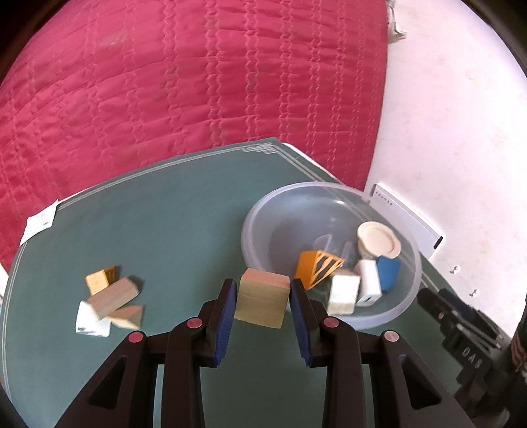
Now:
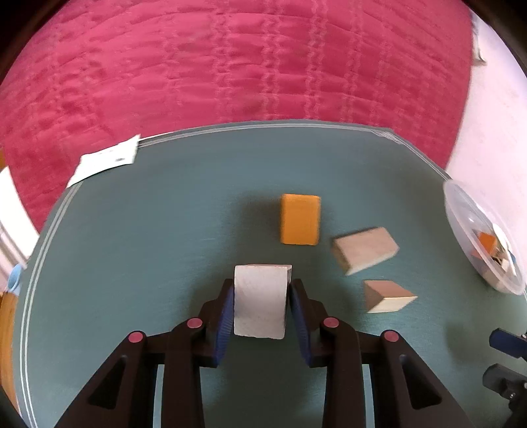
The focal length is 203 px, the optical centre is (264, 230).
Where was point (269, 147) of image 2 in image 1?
[123, 200]
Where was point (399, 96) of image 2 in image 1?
[279, 101]
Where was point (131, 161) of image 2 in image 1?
[51, 225]
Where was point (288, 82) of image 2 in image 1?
[153, 128]
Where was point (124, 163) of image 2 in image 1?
[48, 226]
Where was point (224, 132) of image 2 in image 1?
[105, 190]
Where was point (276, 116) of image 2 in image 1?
[150, 161]
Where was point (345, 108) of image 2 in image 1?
[214, 133]
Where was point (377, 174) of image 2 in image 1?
[198, 205]
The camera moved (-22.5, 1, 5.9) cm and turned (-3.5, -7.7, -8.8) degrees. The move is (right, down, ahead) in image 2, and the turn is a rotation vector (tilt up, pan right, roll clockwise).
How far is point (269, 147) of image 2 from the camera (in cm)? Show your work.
Match in image 1: (123, 200)
Lens distortion: too large to triangulate
Depth ≈ 29.3 cm
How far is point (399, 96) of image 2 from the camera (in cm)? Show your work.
Match in image 1: (279, 101)
Lens distortion: too large to triangulate
Depth ≈ 39.0 cm
